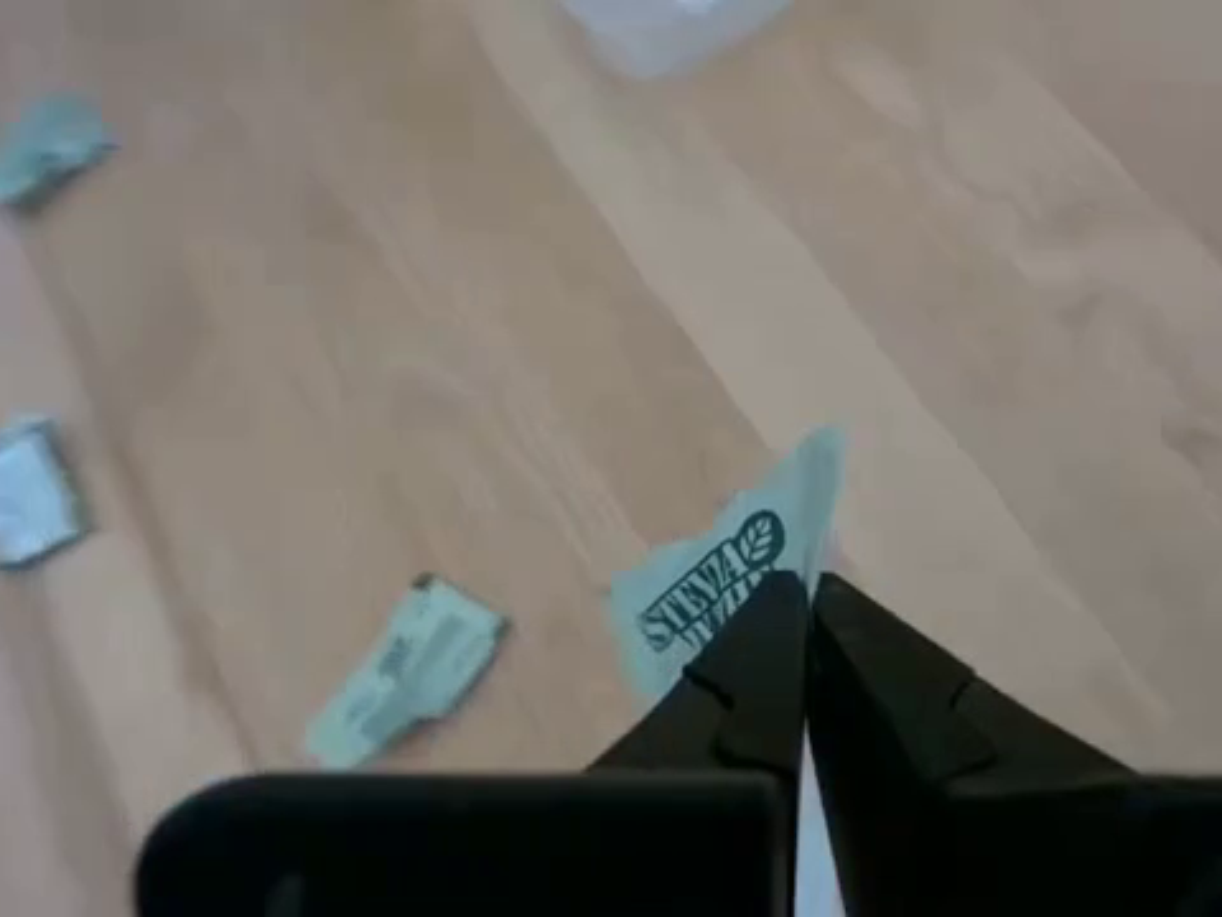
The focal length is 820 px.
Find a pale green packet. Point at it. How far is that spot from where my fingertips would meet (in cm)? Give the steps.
Where the fingertips would meet: at (794, 601), depth: about 10.9 cm
Pale green packet: at (426, 661), depth: about 24.7 cm
Forward = object depth - fingertip depth = 24.7 - 10.9 = 13.8 cm
Right of the fingertips: about -9.8 cm
Down from the fingertips: about 4.2 cm
Total distance = sqrt(forward^2 + right^2 + down^2) = sqrt(13.8^2 + (-9.8)^2 + 4.2^2) = 17.4 cm
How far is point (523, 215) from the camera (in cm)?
28.4
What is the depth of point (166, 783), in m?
0.256
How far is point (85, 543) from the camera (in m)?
0.283
